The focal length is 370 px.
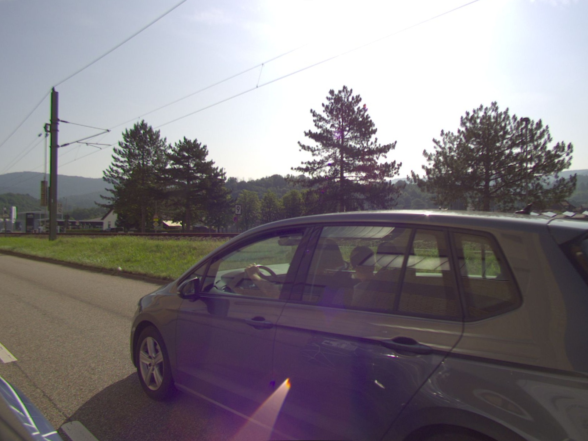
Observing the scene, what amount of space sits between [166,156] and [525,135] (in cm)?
3883

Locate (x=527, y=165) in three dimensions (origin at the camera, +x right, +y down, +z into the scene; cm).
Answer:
(1337, -309, 2037)

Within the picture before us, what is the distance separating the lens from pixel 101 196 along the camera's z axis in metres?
51.9

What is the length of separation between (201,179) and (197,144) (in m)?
6.29

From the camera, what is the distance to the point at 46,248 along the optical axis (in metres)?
20.3

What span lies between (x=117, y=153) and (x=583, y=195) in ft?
192

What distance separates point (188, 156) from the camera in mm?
47306

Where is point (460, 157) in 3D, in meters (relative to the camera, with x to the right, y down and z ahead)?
(9.98, -3.67, 21.44)

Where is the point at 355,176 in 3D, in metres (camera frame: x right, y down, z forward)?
(5.12, -3.49, 30.00)

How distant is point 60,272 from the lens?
12797 mm

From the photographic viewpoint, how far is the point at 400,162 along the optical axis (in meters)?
28.3

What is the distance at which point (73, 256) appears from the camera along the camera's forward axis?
15660 millimetres

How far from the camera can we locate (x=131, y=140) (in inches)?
2091

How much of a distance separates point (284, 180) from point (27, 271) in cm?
2067

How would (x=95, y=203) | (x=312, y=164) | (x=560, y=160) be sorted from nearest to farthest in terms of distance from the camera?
1. (x=560, y=160)
2. (x=312, y=164)
3. (x=95, y=203)

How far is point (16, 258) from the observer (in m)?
19.5

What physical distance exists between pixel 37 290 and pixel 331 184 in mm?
25985

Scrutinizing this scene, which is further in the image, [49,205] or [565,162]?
[49,205]

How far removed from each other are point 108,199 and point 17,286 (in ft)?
154

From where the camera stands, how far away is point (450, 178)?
66.3ft

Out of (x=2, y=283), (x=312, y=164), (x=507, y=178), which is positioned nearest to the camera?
(x=2, y=283)

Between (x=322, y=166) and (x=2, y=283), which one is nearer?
(x=2, y=283)
